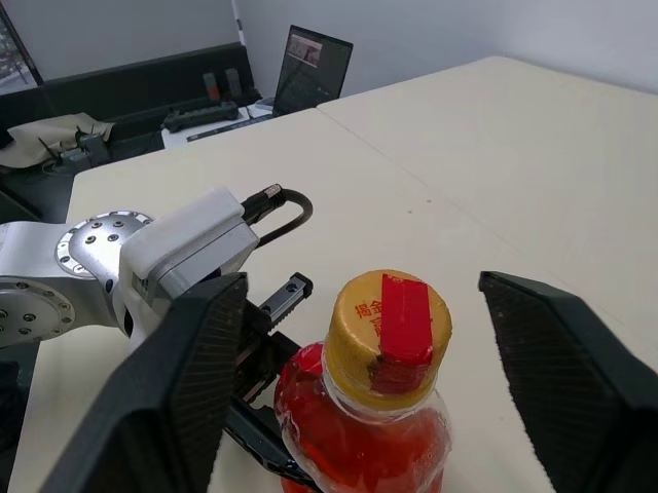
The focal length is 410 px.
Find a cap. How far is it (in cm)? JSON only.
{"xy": [390, 332], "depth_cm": 9.7}
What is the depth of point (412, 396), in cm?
10.5
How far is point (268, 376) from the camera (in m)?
0.214
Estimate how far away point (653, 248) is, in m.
0.332
